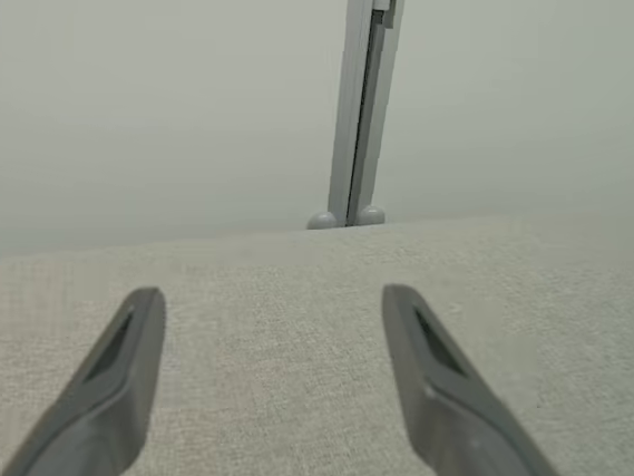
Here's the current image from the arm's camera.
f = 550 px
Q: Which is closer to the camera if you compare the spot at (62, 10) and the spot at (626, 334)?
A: Going with the spot at (626, 334).
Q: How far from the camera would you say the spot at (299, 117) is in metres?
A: I'd estimate 0.664m.
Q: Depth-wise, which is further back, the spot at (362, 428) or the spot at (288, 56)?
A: The more distant is the spot at (288, 56).
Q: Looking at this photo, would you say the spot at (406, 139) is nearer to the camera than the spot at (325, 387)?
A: no
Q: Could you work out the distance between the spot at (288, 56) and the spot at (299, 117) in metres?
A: I'd say 0.073m.
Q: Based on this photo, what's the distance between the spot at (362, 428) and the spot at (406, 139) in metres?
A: My estimate is 0.550m.
